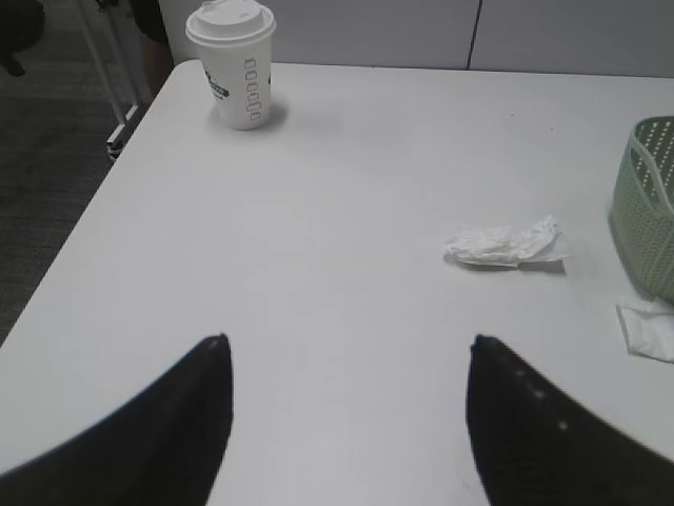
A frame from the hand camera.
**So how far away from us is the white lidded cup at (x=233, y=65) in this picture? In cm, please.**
52.3 centimetres

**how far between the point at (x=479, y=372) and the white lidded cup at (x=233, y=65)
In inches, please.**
18.9 inches

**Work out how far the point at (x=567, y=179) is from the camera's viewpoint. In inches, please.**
21.2 inches

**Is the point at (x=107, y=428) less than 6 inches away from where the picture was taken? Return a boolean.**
True

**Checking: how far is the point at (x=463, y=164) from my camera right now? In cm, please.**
55.4 centimetres

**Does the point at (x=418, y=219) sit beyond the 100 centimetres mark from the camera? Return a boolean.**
False

